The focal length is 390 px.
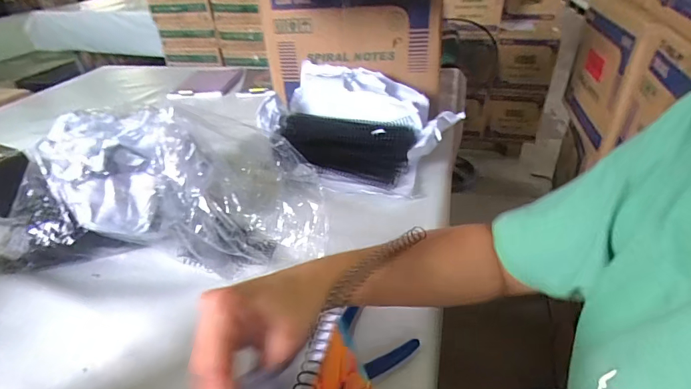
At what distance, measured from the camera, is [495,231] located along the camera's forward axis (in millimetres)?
338

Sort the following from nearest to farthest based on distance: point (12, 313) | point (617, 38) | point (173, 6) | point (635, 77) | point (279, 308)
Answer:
point (279, 308) → point (12, 313) → point (635, 77) → point (617, 38) → point (173, 6)

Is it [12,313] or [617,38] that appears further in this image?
[617,38]

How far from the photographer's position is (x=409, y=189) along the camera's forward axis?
0.587m

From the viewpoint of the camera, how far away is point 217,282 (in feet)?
1.549

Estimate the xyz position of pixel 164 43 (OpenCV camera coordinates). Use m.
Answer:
(-0.975, -0.813, 2.086)

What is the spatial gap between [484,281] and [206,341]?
0.782 feet

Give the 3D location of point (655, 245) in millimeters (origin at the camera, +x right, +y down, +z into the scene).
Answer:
(179, 29, 222)

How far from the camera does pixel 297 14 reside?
67.6 cm

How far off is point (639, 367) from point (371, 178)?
1.431 feet

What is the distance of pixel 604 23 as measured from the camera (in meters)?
0.901

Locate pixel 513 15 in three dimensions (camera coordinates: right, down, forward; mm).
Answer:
(841, -895, 1935)

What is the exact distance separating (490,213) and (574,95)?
101.7cm

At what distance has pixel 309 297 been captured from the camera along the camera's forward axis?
0.813ft

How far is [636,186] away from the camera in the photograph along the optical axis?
233 mm

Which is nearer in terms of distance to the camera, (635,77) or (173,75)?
(635,77)

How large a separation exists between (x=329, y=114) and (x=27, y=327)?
1.813 feet

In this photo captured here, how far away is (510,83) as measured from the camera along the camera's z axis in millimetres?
1950

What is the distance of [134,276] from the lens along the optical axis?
49.9cm

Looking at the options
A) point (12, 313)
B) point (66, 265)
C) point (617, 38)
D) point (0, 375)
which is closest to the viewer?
point (0, 375)

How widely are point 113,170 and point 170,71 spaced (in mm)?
890

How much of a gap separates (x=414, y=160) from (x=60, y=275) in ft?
1.701

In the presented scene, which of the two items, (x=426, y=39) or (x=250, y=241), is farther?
(x=426, y=39)
